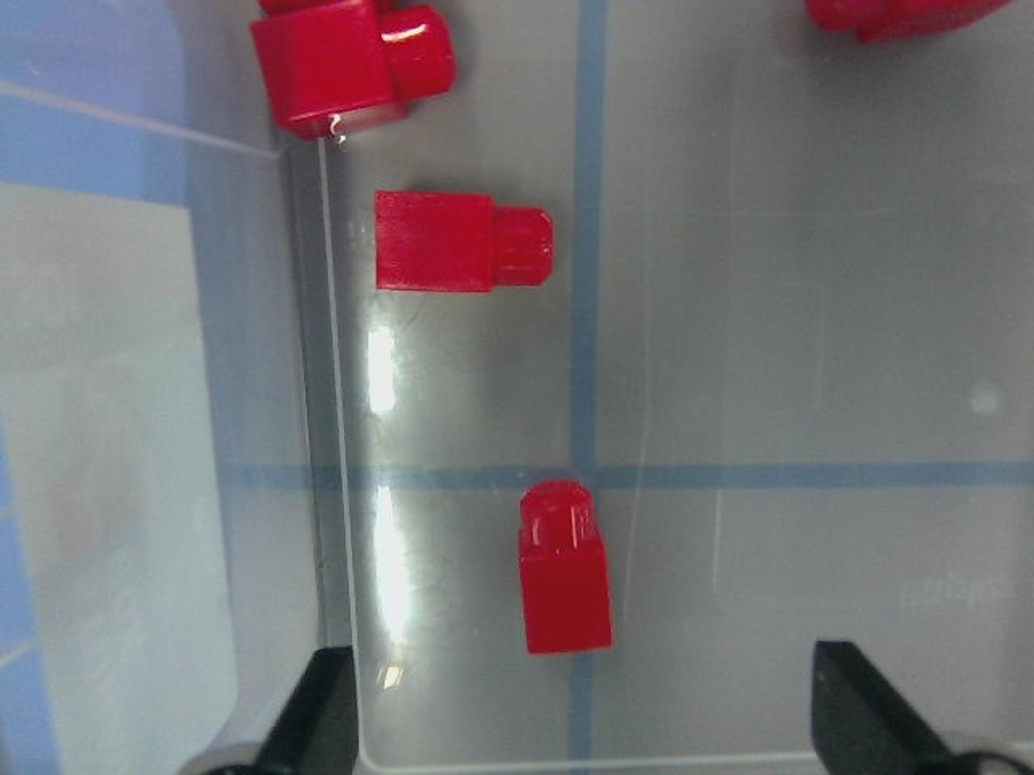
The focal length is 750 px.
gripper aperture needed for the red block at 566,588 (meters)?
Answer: 0.029m.
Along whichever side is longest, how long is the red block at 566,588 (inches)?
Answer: 2.3in.
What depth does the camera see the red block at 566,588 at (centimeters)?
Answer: 25.9cm.
